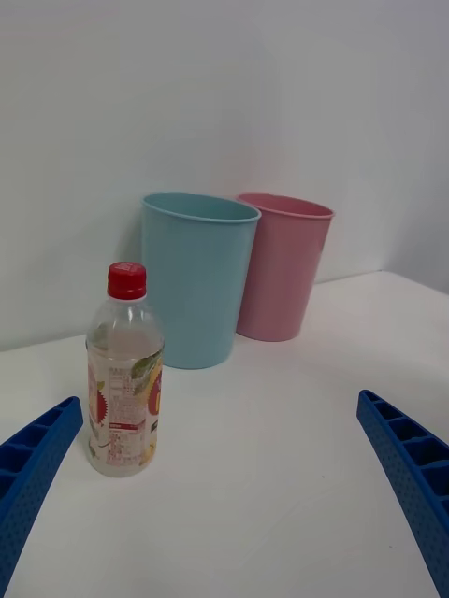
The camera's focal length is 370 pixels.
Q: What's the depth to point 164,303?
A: It's roughly 19.2 inches from the lens.
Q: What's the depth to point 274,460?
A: It's roughly 15.5 inches from the lens.
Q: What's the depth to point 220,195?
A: It's roughly 24.5 inches from the lens.
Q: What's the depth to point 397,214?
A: It's roughly 38.9 inches from the lens.
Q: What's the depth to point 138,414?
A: It's roughly 13.1 inches from the lens.
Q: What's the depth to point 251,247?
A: It's roughly 19.5 inches from the lens.
